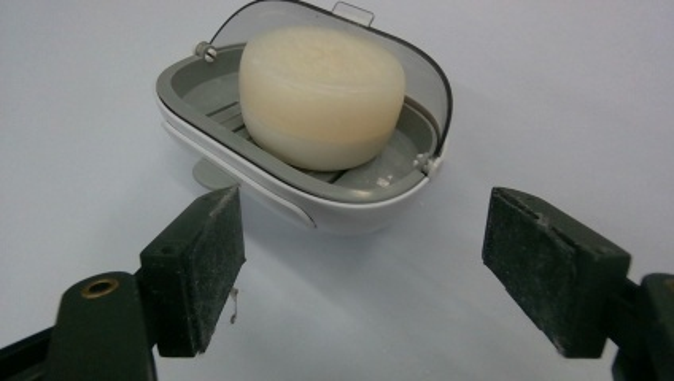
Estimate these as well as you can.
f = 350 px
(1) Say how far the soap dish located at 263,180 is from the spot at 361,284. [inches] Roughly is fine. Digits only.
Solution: 3
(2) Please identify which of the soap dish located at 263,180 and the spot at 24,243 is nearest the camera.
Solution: soap dish located at 263,180
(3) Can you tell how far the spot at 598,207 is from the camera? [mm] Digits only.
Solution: 156
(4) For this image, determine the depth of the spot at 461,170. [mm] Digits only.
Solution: 174
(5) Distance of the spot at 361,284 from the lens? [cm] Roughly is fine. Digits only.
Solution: 16
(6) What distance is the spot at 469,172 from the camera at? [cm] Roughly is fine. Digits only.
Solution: 17
